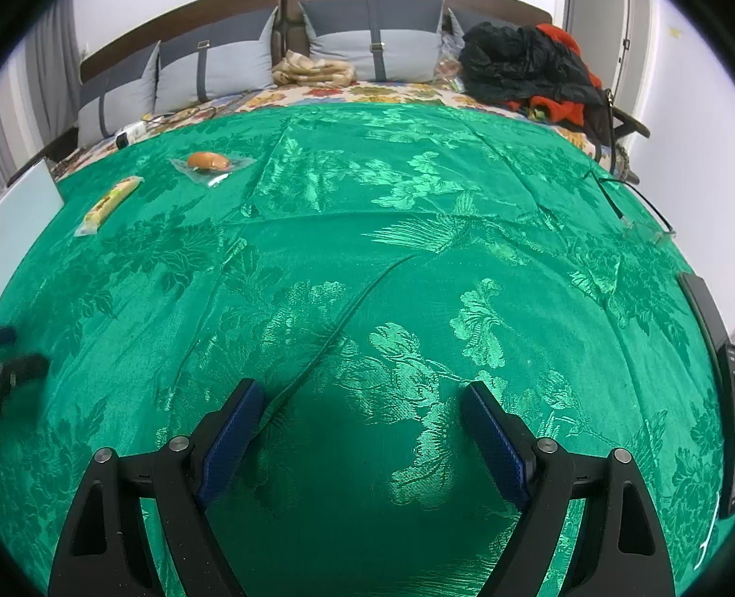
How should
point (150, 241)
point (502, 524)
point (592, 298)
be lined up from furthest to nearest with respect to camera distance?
point (150, 241) > point (592, 298) > point (502, 524)

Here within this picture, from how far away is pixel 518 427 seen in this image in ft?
0.258

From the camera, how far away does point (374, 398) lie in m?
0.118

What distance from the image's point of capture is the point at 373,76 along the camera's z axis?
35.68 inches

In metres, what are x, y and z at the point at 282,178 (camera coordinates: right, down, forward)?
(-0.073, -0.104, 0.231)

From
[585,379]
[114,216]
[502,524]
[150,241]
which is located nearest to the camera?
[502,524]

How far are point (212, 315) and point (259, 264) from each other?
0.042 metres

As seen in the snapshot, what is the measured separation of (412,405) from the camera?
11.6 centimetres

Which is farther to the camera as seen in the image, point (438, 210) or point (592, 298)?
point (438, 210)

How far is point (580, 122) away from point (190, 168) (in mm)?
1179

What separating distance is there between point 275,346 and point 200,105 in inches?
47.65

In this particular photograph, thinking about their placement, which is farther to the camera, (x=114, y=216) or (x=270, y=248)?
(x=114, y=216)

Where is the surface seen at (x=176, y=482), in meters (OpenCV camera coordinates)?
(-0.047, 0.046, 0.051)

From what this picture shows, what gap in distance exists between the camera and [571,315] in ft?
0.478

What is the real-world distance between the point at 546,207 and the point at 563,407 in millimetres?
184

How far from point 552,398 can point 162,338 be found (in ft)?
0.668

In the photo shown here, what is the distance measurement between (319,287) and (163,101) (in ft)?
4.495

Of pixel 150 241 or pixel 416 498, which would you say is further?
pixel 150 241

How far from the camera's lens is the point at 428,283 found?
157 mm

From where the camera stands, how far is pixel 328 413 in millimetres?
113

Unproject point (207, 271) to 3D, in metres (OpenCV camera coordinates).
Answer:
(-0.099, -0.017, 0.162)

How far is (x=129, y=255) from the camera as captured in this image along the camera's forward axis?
0.580 ft

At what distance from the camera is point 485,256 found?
0.174 metres
